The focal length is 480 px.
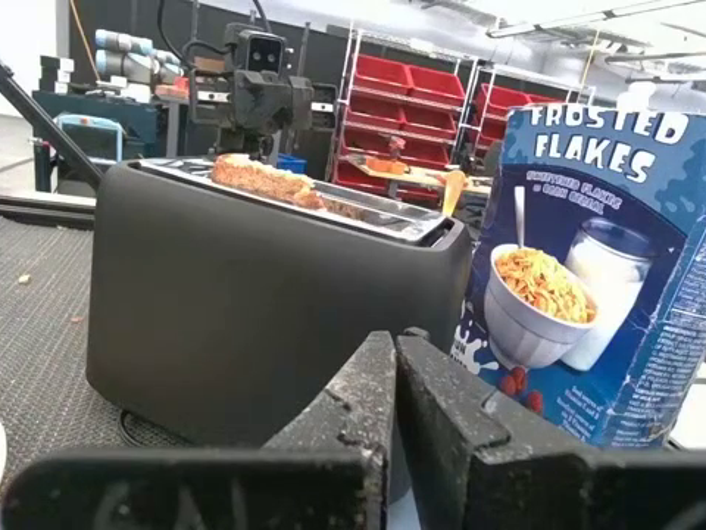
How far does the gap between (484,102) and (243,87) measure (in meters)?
3.611

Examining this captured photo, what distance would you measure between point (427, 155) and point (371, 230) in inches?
130.96

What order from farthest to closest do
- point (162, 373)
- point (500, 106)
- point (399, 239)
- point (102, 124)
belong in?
point (500, 106) > point (102, 124) > point (162, 373) > point (399, 239)

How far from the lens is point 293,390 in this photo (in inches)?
10.07

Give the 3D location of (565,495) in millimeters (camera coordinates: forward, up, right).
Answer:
(39, -19, 17)

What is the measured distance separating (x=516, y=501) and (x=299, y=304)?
0.646ft

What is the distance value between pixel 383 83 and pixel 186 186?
3.214 meters

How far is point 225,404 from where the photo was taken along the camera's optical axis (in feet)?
0.897

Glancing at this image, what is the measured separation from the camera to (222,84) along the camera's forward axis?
0.516 metres

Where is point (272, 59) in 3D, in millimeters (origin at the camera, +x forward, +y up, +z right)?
(567, 246, -97)

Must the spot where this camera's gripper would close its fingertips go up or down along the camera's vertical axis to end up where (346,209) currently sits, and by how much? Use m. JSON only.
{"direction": "up", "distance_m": 0.050}

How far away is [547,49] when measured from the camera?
4.594 metres

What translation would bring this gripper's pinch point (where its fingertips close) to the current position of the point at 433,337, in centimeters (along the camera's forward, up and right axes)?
(13.1, -1.7, 3.2)

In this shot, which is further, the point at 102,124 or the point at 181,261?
the point at 102,124

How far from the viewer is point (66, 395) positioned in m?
0.333

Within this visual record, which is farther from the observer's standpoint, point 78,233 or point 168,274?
point 78,233

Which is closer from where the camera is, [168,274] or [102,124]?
[168,274]

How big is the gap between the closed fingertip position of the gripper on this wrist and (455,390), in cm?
3.6

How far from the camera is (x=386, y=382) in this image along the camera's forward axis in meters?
0.077

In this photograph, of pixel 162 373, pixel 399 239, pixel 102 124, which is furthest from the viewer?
pixel 102 124

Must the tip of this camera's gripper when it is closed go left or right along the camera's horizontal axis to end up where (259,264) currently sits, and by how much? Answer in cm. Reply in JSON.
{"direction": "left", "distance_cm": 5.6}

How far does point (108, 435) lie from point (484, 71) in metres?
4.219

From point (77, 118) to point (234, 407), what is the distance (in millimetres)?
2243

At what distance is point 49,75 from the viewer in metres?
2.104

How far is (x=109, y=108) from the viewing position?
6.944 feet

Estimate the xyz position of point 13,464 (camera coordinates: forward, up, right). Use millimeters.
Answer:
(272, -118, -201)

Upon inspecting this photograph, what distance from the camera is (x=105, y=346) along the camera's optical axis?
0.298m
